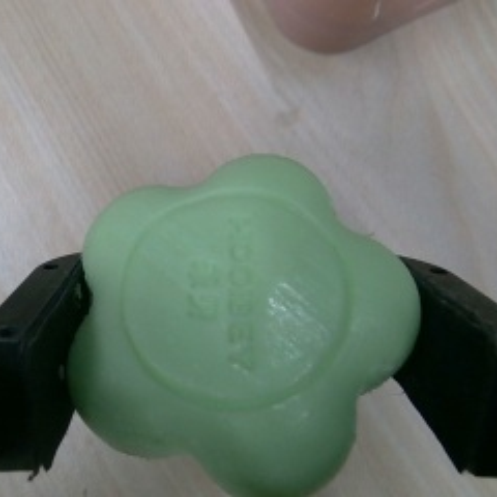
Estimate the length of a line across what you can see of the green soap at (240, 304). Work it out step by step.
Physical span: about 5.6 cm
Edges: (150, 456), (316, 179)
Apparent span = sqrt((316 - 150)^2 + (456 - 179)^2) = 323 px
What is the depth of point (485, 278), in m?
0.148
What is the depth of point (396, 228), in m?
0.148
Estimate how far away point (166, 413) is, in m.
0.071
